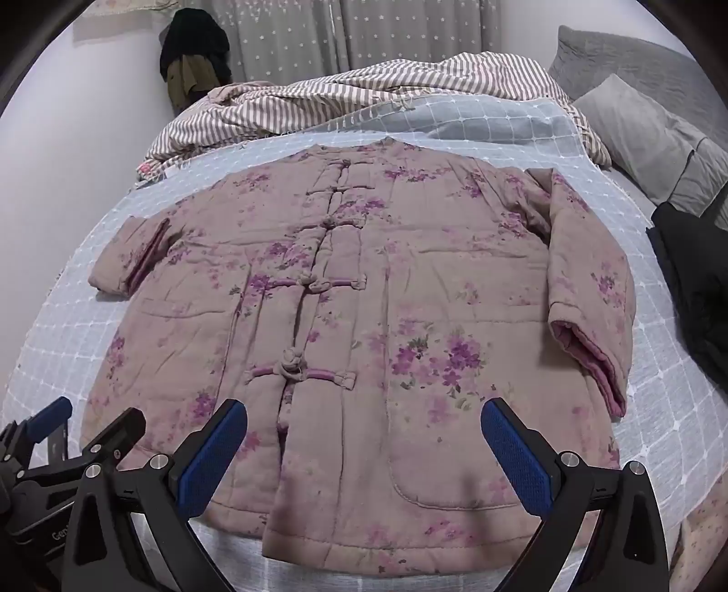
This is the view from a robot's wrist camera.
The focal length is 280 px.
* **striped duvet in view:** yes
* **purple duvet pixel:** not in frame
